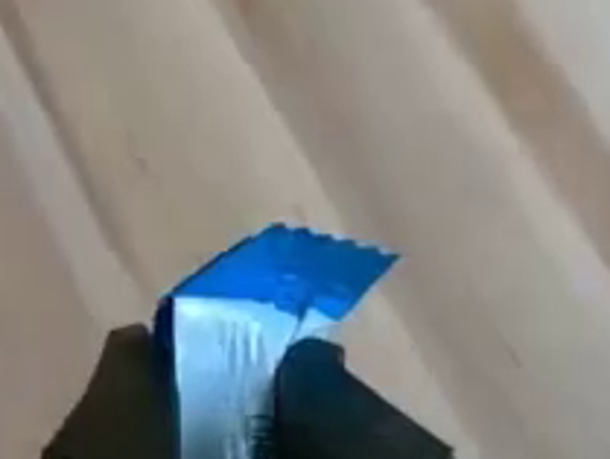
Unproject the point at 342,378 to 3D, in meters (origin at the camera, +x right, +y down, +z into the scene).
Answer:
(0.003, 0.015, 0.095)

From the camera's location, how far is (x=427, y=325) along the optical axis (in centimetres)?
19.7

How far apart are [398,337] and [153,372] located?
10.8 centimetres

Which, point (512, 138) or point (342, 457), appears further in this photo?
point (512, 138)

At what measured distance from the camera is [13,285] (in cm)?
18.9

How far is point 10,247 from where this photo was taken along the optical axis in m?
0.191

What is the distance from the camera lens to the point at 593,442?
7.63 inches

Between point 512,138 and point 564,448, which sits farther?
point 512,138

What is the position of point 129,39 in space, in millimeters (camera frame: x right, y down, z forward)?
(-40, -43, 210)

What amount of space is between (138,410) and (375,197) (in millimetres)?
128

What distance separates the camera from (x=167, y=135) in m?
0.204

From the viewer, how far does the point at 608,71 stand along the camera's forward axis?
0.222 m

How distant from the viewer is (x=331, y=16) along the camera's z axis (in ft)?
0.717

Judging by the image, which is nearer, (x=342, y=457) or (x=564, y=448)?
(x=342, y=457)

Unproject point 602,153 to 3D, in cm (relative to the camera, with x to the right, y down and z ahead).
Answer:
(6.2, -1.6, 21.5)

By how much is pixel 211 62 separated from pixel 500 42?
0.214 feet

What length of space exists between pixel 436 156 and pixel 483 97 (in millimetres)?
18

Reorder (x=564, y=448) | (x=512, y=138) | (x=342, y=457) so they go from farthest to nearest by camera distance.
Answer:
(x=512, y=138) > (x=564, y=448) > (x=342, y=457)

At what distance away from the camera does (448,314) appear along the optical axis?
19.9 cm

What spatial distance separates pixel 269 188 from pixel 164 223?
24mm

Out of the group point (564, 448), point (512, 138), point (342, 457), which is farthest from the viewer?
point (512, 138)

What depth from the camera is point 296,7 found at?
0.218 meters
